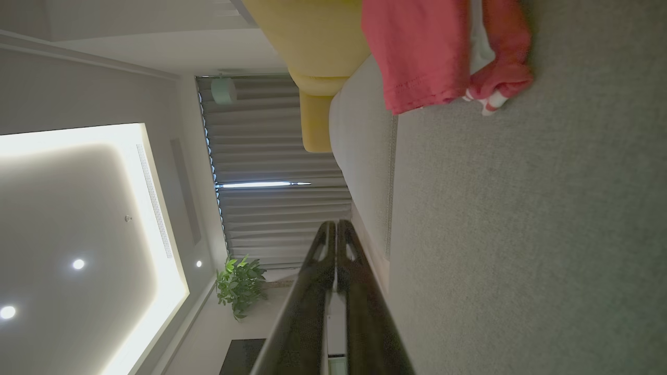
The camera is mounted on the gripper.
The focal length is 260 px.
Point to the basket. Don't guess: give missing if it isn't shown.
missing
